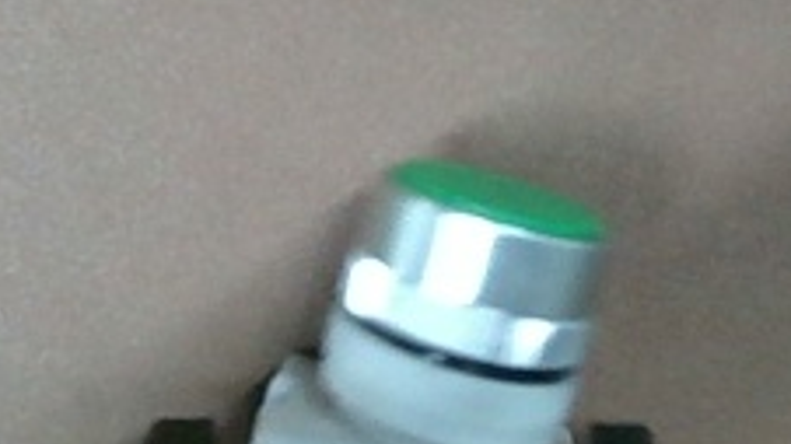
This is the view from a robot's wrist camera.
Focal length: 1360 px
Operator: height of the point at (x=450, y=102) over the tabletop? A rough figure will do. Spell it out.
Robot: Zero centimetres
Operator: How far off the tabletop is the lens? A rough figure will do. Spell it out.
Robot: Sixteen centimetres
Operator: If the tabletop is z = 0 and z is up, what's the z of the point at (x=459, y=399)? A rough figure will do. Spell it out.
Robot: Three centimetres
